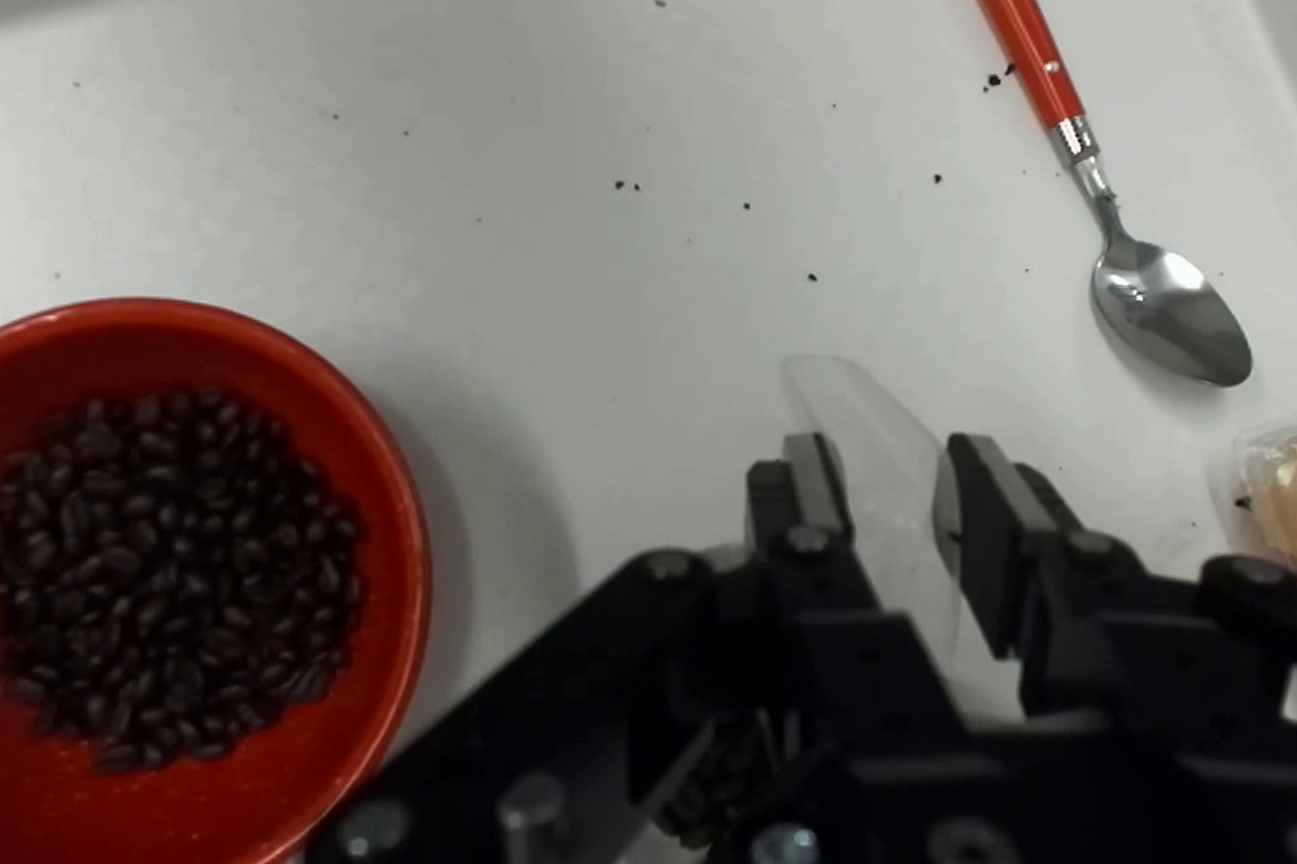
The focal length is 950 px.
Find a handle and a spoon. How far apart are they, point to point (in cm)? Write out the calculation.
Handle: pixel (1025, 31), depth ~ 33.6 cm
Spoon: pixel (1162, 308), depth ~ 32.4 cm
Offset across the image ~ 10.8 cm
Depth offset = 33.6 - 32.4 = 1.2 cm
Straight-line distance = sqrt(offset across the image**2 + depth offset**2) = sqrt(10.8**2 + 1.2**2) = 10.9 cm
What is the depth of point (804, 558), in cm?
12.6
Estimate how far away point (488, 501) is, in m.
0.319
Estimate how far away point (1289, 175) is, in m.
0.347
